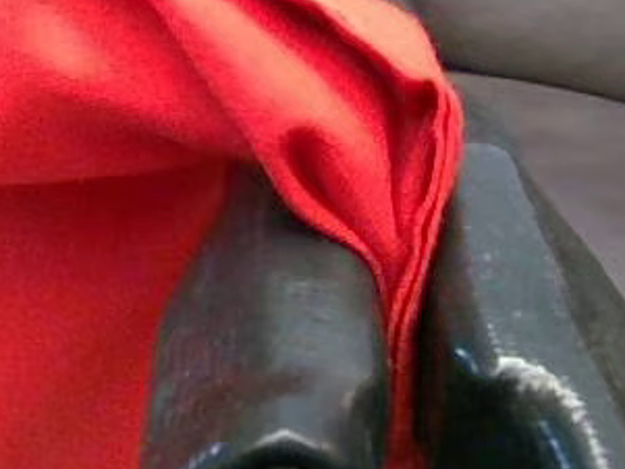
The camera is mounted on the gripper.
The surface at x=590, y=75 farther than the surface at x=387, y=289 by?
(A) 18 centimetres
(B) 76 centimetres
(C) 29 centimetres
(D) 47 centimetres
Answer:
(B) 76 centimetres
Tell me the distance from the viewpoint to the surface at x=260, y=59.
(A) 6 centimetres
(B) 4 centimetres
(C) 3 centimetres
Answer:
(A) 6 centimetres
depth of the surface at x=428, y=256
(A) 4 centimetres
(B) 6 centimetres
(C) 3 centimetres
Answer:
(B) 6 centimetres
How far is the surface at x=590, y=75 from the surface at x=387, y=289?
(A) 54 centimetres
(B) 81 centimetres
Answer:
(B) 81 centimetres
